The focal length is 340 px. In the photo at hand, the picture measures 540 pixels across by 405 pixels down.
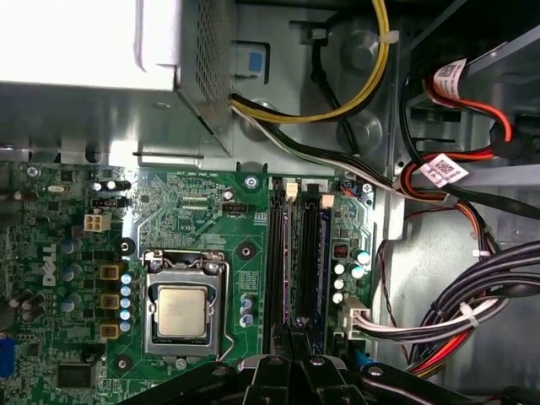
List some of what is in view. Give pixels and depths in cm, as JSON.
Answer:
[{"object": "memory stick", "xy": [287, 261], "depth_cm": 20.1}]

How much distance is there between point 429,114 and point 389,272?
0.108 m

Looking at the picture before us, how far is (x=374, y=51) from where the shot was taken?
216mm

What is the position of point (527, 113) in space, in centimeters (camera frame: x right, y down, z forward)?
(16.7, -6.1, 21.4)

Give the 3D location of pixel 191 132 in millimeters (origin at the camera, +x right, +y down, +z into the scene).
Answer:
(-27, -26, 118)

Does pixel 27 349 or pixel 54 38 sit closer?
pixel 54 38

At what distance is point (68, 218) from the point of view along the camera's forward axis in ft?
0.671

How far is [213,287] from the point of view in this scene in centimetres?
20.5

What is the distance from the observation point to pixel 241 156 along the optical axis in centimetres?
21.6

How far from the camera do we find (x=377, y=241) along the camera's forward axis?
22.2cm

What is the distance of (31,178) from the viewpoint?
20.3cm

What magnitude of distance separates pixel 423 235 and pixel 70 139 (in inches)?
8.67

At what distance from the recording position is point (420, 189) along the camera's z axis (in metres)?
0.193

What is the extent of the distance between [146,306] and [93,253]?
47 mm

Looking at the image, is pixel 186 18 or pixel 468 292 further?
pixel 468 292

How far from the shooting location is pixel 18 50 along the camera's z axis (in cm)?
6.4

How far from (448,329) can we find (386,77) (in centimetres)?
15.6

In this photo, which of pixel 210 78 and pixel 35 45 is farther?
pixel 210 78
